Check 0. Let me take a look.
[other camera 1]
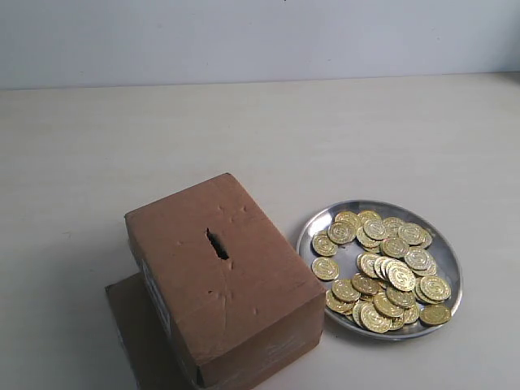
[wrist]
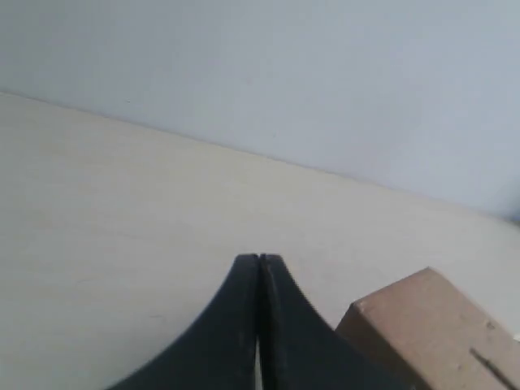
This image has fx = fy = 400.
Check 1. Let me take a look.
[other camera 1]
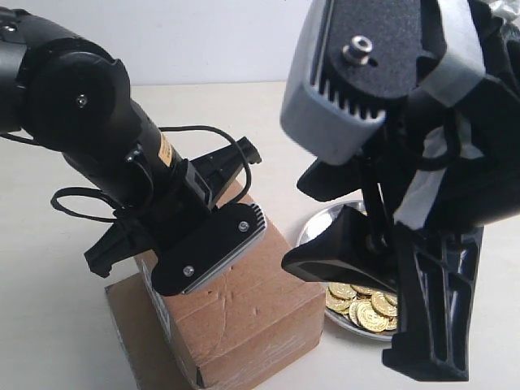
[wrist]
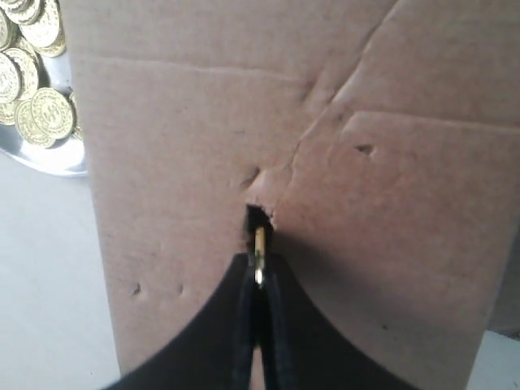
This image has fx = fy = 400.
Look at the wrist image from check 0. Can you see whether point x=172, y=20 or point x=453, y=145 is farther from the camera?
Point x=453, y=145
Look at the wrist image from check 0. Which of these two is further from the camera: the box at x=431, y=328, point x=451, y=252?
Point x=451, y=252
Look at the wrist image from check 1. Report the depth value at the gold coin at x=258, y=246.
12.0 centimeters
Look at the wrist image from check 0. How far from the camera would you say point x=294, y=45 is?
62.9 centimeters
